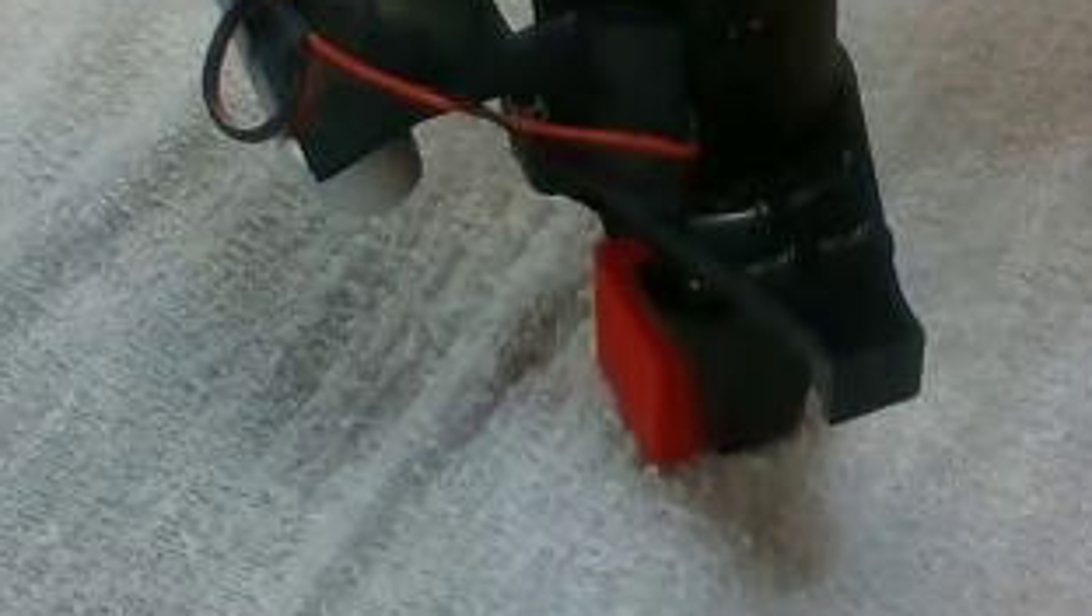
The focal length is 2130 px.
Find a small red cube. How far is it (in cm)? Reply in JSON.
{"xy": [673, 365], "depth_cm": 46.6}
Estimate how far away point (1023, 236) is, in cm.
55.8
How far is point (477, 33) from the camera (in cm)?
41.5
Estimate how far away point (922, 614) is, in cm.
48.3
